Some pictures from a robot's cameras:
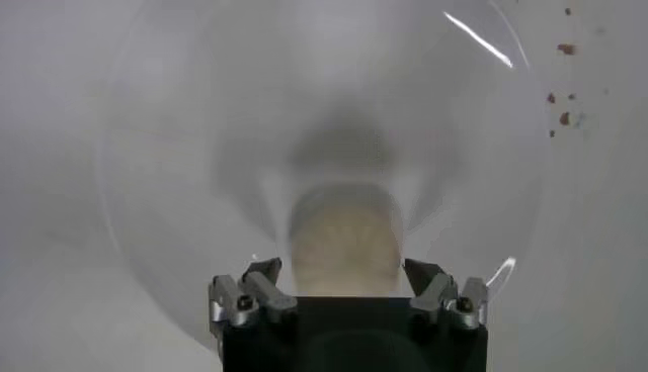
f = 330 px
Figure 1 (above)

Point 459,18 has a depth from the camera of 243 mm.
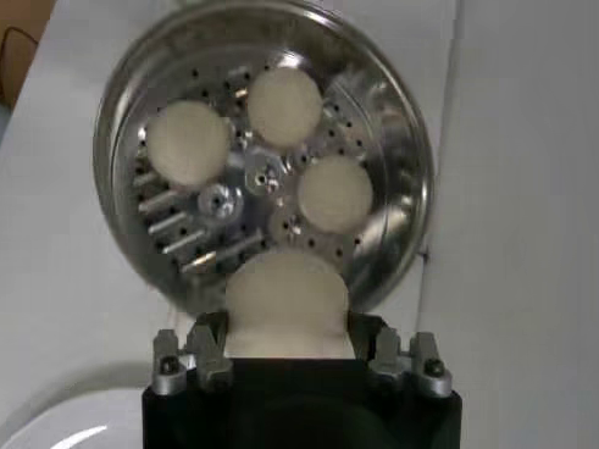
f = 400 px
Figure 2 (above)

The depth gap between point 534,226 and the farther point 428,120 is 201 mm.
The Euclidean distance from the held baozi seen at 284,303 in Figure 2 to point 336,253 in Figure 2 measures 197 mm.
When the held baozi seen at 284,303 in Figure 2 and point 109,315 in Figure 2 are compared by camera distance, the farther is point 109,315 in Figure 2.
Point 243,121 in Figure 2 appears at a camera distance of 404 mm.
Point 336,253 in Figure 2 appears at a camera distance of 409 mm.
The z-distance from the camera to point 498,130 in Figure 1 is 257 mm.
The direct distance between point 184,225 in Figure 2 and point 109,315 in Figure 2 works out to 186 mm.
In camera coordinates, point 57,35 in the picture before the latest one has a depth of 233 mm.
